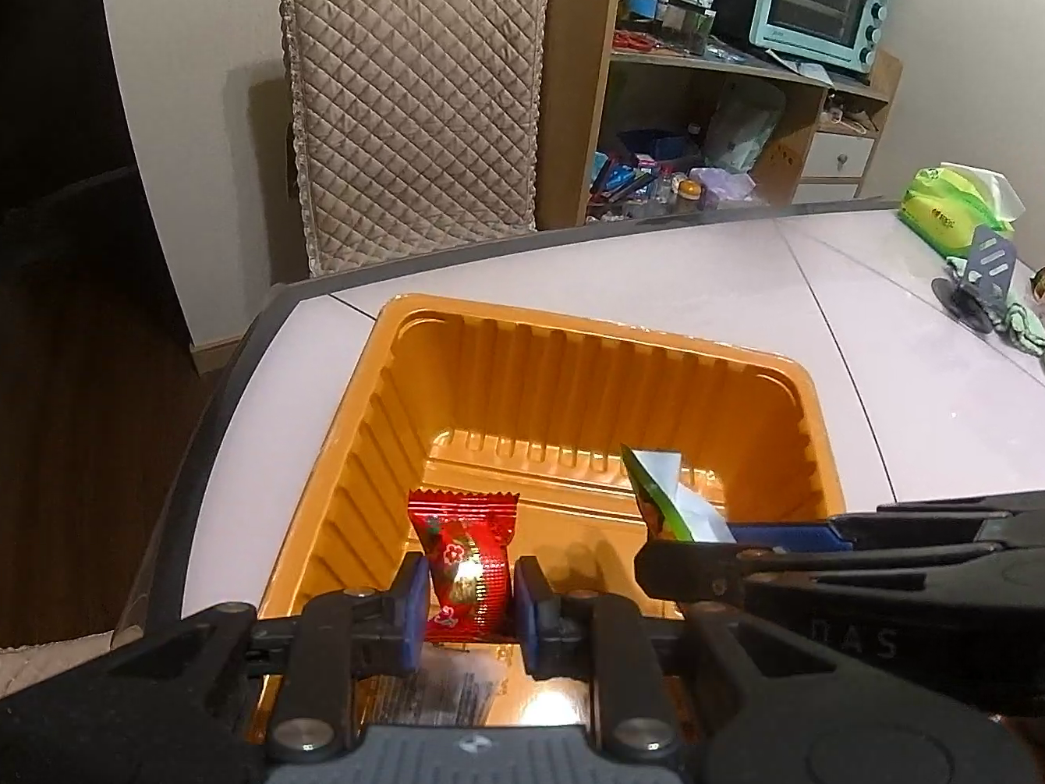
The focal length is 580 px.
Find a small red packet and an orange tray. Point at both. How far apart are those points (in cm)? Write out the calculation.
Small red packet: at (465, 532), depth ≈ 15.7 cm
Orange tray: at (460, 395), depth ≈ 29.2 cm
Offset across the image ≈ 4.4 cm
Depth offset = 29.2 - 15.7 = 13.5 cm
Straight-line distance = √(offset across the image² + depth offset²) = √(4.4² + 13.5²) = 14.2 cm
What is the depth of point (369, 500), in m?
0.23
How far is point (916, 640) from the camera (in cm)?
7.4
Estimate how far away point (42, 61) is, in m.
1.50
